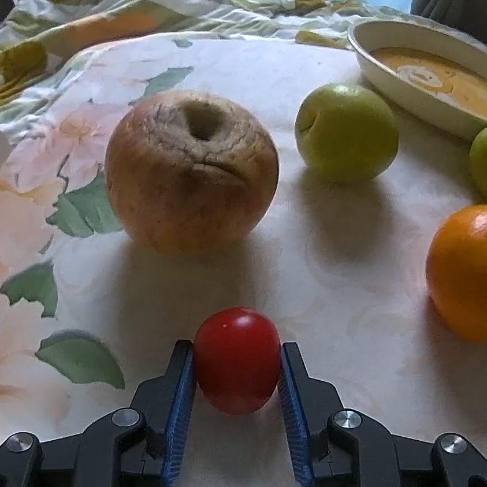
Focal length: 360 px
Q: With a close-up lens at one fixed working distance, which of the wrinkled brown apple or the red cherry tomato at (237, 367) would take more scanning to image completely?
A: the wrinkled brown apple
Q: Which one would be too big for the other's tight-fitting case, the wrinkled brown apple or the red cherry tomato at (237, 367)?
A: the wrinkled brown apple
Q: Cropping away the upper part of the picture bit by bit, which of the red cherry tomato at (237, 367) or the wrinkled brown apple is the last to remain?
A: the red cherry tomato
